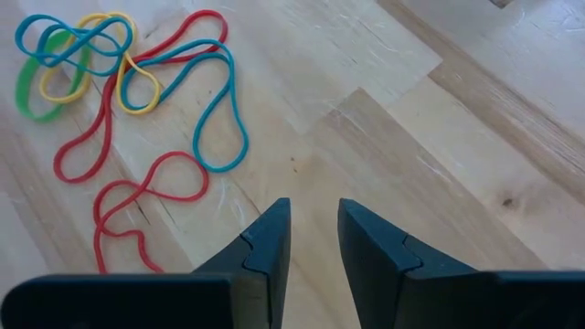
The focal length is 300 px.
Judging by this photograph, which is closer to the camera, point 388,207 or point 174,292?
point 174,292

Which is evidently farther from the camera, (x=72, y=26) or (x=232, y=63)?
(x=72, y=26)

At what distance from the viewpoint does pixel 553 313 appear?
0.118 feet

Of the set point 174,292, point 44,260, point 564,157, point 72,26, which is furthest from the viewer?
point 72,26

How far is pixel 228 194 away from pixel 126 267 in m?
0.07

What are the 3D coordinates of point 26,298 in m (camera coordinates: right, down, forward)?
(-0.031, 0.016, 0.034)

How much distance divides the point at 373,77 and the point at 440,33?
0.149ft

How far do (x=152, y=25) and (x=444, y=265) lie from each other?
0.712ft

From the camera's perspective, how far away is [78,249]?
0.563 ft

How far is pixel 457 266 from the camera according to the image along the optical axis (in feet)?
0.20

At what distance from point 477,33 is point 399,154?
0.08m

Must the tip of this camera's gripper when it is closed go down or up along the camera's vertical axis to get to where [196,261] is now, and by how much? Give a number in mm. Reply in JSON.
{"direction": "down", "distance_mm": 34}

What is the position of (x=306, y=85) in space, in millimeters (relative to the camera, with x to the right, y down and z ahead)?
(9, -45, 173)

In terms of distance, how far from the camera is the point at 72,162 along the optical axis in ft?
0.60

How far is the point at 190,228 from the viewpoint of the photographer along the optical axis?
0.540ft

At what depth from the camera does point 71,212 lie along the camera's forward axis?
0.18 m

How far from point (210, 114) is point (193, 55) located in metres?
0.04

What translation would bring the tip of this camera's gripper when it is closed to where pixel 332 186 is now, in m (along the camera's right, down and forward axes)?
(0.011, -0.006, 0.049)

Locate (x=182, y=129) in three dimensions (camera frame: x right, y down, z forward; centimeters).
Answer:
(-6.5, -2.0, 17.8)

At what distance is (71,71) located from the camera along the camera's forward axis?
0.20 meters

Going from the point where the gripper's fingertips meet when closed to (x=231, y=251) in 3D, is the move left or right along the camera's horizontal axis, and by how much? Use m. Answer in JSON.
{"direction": "left", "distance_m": 0.024}

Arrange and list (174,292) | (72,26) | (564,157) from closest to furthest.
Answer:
(174,292) → (564,157) → (72,26)

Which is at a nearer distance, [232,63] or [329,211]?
[329,211]

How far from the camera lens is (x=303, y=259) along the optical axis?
153 millimetres

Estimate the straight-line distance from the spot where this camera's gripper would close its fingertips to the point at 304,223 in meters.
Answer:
0.05

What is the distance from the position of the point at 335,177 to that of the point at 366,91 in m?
0.05

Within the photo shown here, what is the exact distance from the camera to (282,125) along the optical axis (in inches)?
6.68
